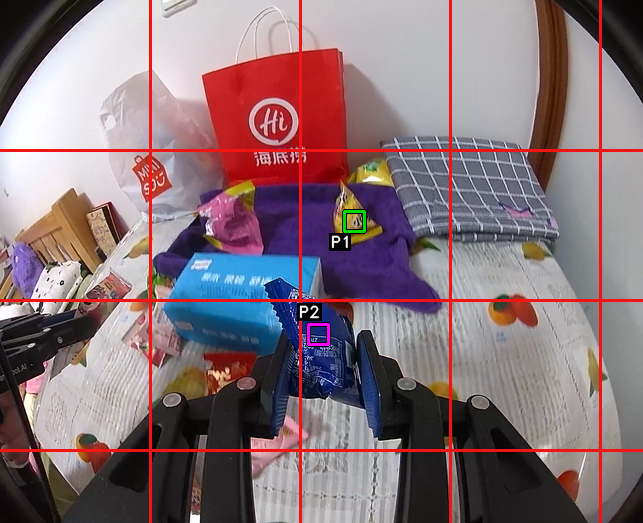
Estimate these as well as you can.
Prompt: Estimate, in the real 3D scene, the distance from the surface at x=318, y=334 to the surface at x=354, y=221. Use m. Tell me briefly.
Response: Estimated: 0.257 metres.

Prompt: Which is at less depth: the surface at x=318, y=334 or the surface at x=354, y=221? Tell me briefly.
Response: Closer: the surface at x=318, y=334

